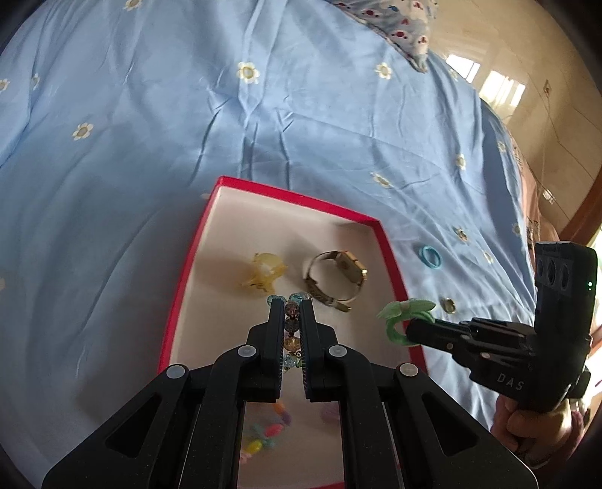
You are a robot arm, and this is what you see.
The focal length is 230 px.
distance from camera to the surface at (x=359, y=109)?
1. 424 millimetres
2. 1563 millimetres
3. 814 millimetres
1.
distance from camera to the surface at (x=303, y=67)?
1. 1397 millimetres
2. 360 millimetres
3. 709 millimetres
2.
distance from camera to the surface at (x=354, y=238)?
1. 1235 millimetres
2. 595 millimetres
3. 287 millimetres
3.
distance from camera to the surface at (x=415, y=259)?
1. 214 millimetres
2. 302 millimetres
2.
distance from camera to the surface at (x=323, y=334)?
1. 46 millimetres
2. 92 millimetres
2.
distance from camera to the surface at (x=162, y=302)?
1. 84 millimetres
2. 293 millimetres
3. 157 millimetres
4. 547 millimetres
3.
